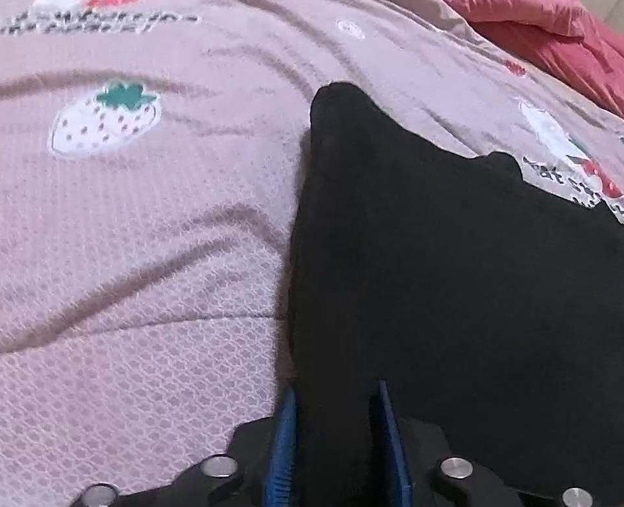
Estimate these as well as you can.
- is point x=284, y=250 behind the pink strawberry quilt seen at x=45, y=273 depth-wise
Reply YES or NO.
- YES
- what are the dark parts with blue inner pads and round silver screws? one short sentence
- They're the gripper's fingers.
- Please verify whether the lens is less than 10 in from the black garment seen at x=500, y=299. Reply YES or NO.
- YES
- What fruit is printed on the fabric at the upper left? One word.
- Strawberry
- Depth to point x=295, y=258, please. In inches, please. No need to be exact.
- 6 in
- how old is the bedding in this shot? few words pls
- Can't tell from a photo.
